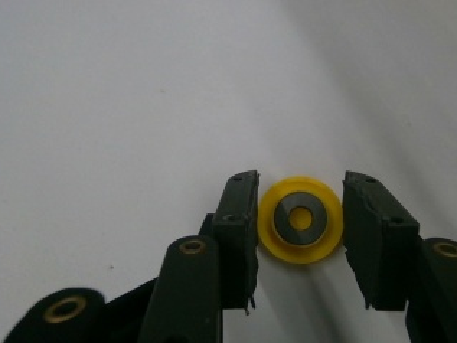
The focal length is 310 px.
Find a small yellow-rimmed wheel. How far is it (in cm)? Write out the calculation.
Position in the image: (300, 221)
Edges: (300, 176), (300, 263)
Size in pixels = 263 - 176 = 87 px
Real size: about 2.7 cm
Distance from the camera = focal length * real size / size in pixels = 310 * 2.7 / 87 = 9.6 cm
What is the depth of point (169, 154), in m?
0.124
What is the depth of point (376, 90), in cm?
13.6
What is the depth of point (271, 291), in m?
0.105
